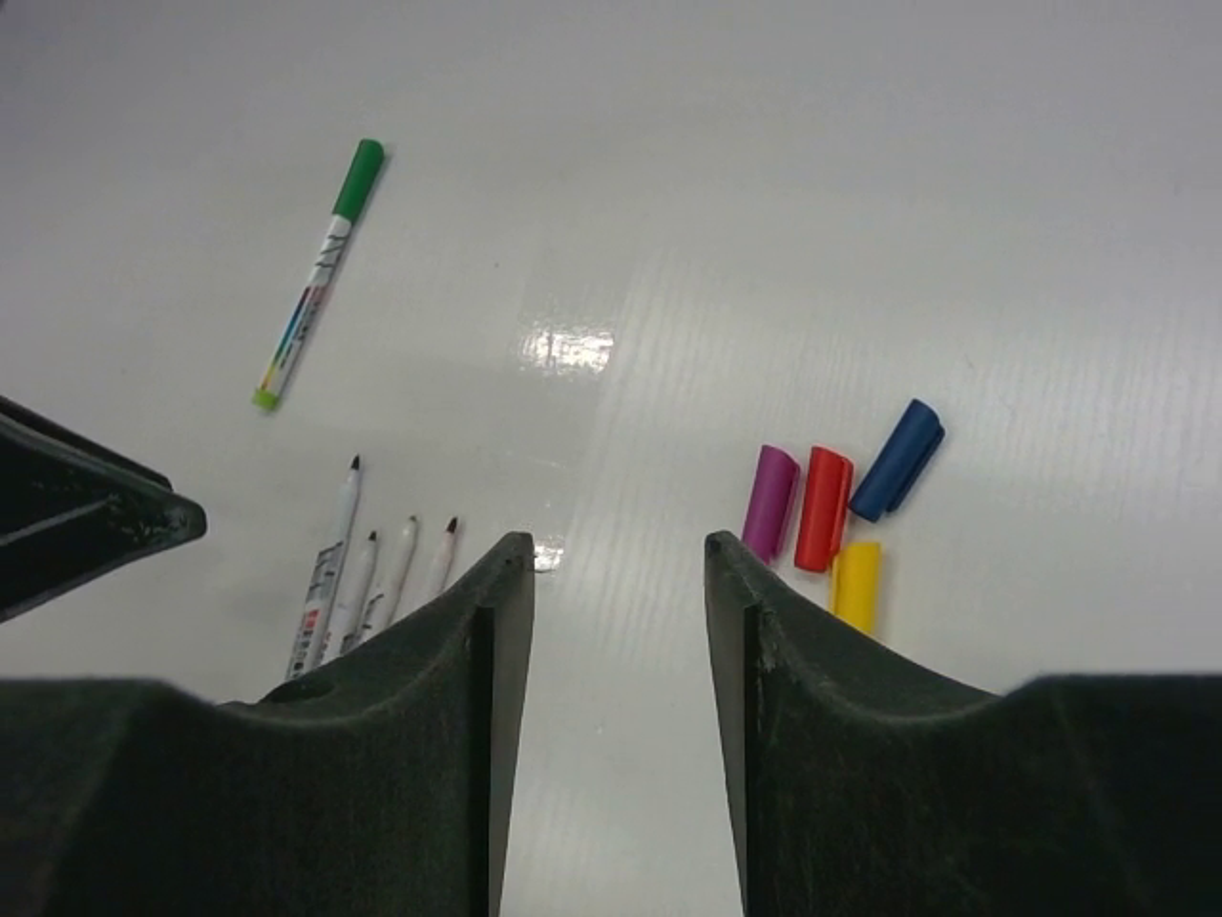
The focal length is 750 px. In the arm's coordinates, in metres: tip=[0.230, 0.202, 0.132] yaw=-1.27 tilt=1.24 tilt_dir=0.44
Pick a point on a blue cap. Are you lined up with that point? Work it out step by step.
Blue cap: pixel (913, 440)
Where the gripper would land if it went straight down: (752, 615)
Offset right in the image: about 0.058 m
Offset up in the image: about 0.051 m
Image right, in the arm's axes = (cos(yaw), sin(yaw)) = (cos(-1.27), sin(-1.27)) = (0.296, -0.955)
Image up, in the arm's axes = (-sin(yaw), cos(yaw)) = (0.955, 0.296)
Move = offset right * image right + offset up * image up = 0.058 * (0.296, -0.955) + 0.051 * (0.955, 0.296) = (0.066, -0.040) m
New position = tip + move = (0.230, 0.202) + (0.066, -0.040) = (0.296, 0.162) m
Distance to move = sqrt(0.066^2 + (-0.040)^2) = 0.077 m
Lined up (within 0.02 m)? 0.077 >= 0.02, so no
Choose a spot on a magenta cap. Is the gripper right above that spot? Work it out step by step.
Magenta cap: pixel (774, 488)
Where the gripper would land if it went straight down: (752, 615)
Offset right in the image: about 0.012 m
Offset up in the image: about 0.040 m
Image right, in the arm's axes = (cos(yaw), sin(yaw)) = (cos(-1.27), sin(-1.27)) = (0.296, -0.955)
Image up, in the arm's axes = (-sin(yaw), cos(yaw)) = (0.955, 0.296)
Move = offset right * image right + offset up * image up = 0.012 * (0.296, -0.955) + 0.040 * (0.955, 0.296) = (0.042, 0.000) m
New position = tip + move = (0.230, 0.202) + (0.042, 0.000) = (0.272, 0.202) m
Distance to move = sqrt(0.042^2 + 0.000^2) = 0.042 m
Lined up (within 0.02 m)? 0.042 >= 0.02, so no
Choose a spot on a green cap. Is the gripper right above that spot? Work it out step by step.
Green cap: pixel (367, 163)
Where the gripper would land if it went straight down: (752, 615)
Offset right in the image: about -0.173 m
Offset up in the image: about 0.226 m
Image right, in the arm's axes = (cos(yaw), sin(yaw)) = (cos(-1.27), sin(-1.27)) = (0.296, -0.955)
Image up, in the arm's axes = (-sin(yaw), cos(yaw)) = (0.955, 0.296)
Move = offset right * image right + offset up * image up = -0.173 * (0.296, -0.955) + 0.226 * (0.955, 0.296) = (0.165, 0.232) m
New position = tip + move = (0.230, 0.202) + (0.165, 0.232) = (0.395, 0.434) m
Distance to move = sqrt(0.165^2 + 0.232^2) = 0.285 m
Lined up (within 0.02 m)? 0.285 >= 0.02, so no
